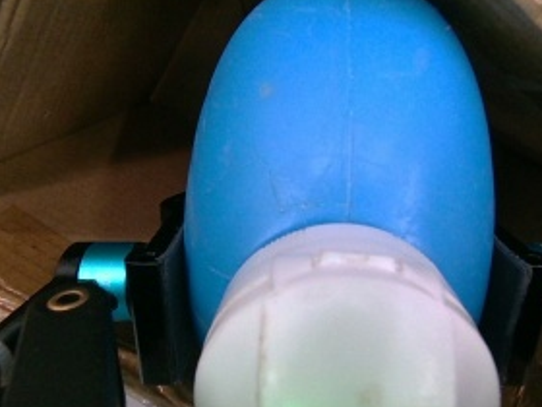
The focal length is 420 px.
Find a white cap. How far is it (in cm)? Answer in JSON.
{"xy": [345, 361], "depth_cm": 5.1}
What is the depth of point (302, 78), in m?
0.07
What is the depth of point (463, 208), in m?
0.08
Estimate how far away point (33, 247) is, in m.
0.08
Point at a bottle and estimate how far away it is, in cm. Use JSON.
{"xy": [339, 204], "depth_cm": 7.0}
